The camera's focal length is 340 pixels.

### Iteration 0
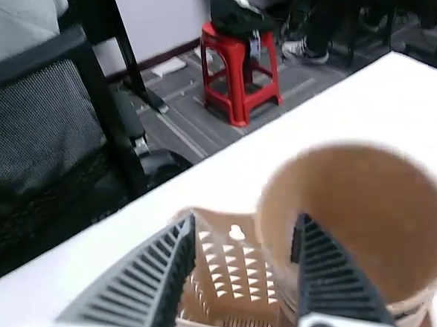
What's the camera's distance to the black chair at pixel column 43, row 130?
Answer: 0.50 m
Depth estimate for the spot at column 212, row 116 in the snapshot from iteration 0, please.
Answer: 1.55 m
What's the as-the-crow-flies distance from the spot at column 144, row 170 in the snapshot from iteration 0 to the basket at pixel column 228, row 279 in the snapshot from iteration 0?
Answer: 0.37 m

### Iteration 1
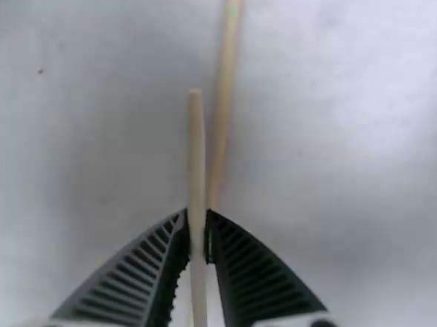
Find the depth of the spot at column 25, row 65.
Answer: 0.12 m
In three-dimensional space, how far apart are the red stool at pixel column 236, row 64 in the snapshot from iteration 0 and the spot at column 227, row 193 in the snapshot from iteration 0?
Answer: 0.95 m
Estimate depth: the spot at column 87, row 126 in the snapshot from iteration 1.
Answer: 0.13 m
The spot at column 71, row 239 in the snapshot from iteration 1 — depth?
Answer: 0.16 m
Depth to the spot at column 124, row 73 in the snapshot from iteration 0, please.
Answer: 1.71 m
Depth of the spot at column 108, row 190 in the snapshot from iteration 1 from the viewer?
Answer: 0.15 m
